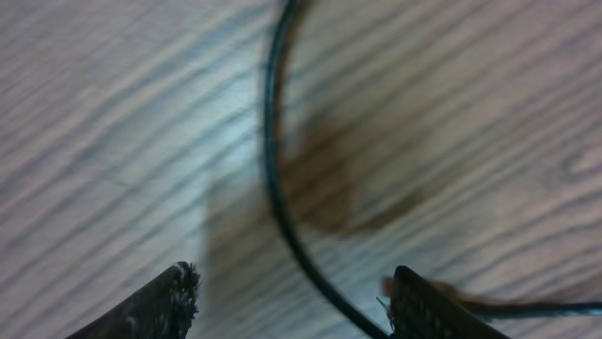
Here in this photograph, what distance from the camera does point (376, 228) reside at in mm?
128

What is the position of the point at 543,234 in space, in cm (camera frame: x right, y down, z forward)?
(10.5, 2.8, 13.0)

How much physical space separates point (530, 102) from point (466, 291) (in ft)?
0.276

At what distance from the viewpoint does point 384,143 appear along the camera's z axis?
12.5 centimetres

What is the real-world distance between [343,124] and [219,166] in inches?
2.10

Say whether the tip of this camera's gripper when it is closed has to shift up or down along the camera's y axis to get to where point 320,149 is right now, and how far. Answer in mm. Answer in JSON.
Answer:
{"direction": "up", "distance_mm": 42}

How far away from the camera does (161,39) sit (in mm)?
119

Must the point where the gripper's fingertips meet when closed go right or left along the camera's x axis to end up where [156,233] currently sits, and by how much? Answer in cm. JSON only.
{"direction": "left", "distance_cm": 5.9}

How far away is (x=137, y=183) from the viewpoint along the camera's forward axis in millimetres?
125

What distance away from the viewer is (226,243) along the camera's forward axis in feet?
0.421

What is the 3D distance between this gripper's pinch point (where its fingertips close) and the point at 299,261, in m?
0.035

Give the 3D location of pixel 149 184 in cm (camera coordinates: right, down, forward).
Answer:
(-6.2, 0.7, 12.5)

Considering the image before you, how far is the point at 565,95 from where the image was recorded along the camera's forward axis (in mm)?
124

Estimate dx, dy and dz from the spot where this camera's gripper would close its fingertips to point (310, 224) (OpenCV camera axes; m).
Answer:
(0.005, -0.011, 0.033)

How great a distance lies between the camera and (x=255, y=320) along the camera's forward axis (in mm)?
132

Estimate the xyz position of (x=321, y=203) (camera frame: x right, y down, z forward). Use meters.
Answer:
(0.009, 0.015, 0.127)

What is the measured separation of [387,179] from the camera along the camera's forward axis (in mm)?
126

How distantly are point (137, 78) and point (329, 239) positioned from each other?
0.333 feet

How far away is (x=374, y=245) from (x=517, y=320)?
7.4 centimetres

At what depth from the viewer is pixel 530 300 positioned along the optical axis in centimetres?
13.3

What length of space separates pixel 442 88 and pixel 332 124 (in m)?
0.047

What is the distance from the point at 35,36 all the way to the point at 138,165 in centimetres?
6.3
